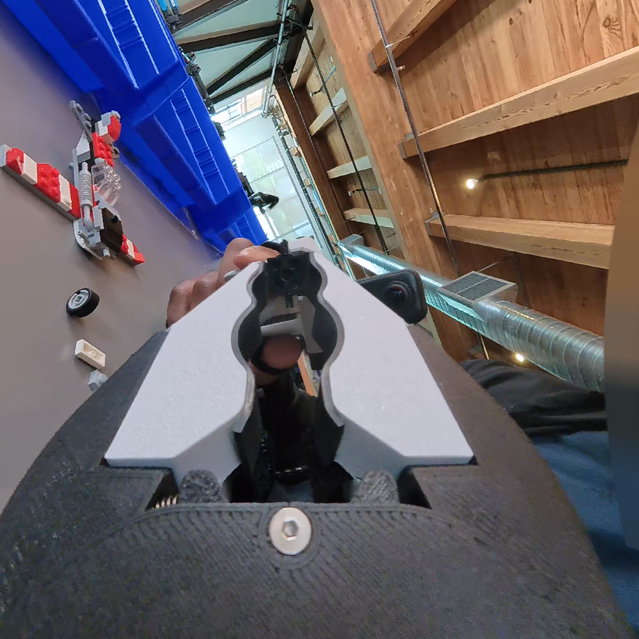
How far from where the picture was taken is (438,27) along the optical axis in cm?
354.8

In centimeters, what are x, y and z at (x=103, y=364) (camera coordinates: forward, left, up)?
(16.7, 10.9, -2.2)

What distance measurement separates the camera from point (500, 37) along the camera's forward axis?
299.5cm

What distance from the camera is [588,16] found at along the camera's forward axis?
236.6 cm

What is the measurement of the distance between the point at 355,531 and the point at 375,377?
3.5 centimetres

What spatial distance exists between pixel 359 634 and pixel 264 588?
1.2cm

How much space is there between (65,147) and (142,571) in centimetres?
29.6

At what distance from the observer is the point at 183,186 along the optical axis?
18.01 inches

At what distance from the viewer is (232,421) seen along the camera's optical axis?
0.231 feet

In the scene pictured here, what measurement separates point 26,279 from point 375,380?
0.532 feet

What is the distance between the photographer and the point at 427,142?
4.21 meters

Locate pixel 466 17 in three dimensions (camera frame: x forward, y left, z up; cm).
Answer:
(317.3, -133.7, 279.6)

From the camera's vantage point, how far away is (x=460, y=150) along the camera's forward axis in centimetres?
423.1

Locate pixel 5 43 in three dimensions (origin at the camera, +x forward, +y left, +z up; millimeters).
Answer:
(211, 219, 192)

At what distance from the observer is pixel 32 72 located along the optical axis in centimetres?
23.2

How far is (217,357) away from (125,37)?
0.44 m

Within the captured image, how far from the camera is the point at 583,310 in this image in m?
3.80
